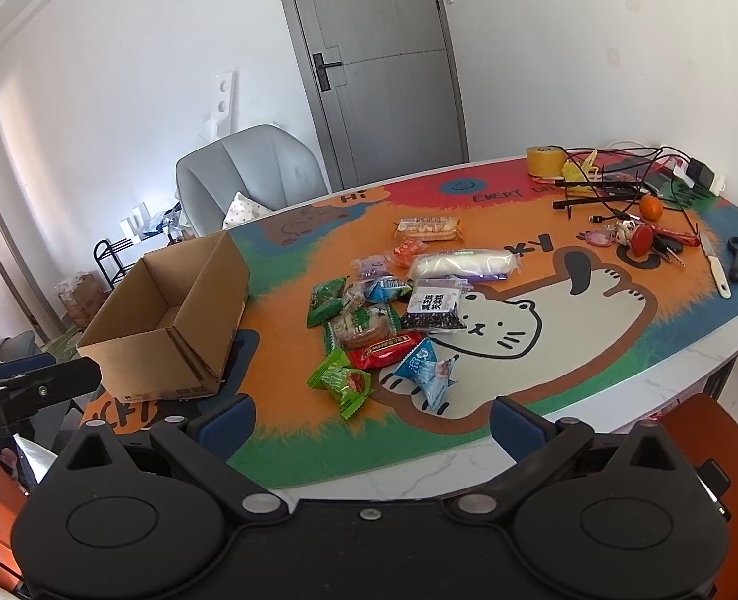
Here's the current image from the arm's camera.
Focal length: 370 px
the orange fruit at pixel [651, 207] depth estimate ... 44 centimeters
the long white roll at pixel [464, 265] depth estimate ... 41 centimeters
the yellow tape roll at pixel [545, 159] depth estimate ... 62 centimeters
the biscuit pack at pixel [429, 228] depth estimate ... 51 centimeters
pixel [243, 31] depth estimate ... 155 centimeters
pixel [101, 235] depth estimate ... 205 centimeters
